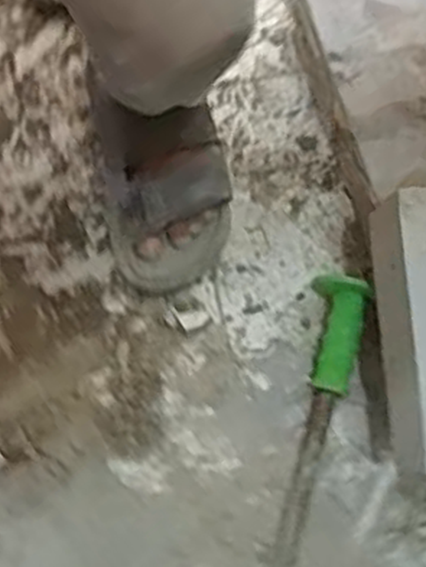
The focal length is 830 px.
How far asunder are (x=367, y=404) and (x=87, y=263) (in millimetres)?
283

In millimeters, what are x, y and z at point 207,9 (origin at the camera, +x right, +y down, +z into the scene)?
(-2, -123, 375)

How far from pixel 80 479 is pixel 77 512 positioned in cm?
2.7

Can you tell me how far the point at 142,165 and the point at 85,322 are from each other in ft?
0.489

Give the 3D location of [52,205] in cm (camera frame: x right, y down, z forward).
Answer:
(-15.1, -7.4, 79.4)

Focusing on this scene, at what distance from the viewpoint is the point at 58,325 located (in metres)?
0.750

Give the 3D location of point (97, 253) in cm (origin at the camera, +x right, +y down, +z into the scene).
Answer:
(-10.6, -2.8, 77.4)

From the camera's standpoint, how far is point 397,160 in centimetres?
72.7

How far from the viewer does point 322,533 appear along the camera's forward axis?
0.683 meters

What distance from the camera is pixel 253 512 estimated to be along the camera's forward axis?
0.691m

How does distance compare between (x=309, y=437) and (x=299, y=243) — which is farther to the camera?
(x=299, y=243)

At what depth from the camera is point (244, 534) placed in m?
0.684

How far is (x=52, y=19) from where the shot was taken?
0.858 metres

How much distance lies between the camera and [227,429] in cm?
71.8

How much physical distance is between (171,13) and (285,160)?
1.461 ft

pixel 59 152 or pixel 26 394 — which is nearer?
pixel 26 394

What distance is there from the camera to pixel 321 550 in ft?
2.224

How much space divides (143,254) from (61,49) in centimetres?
25.4

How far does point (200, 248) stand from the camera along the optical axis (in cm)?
76.7

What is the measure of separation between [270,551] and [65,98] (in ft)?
1.553
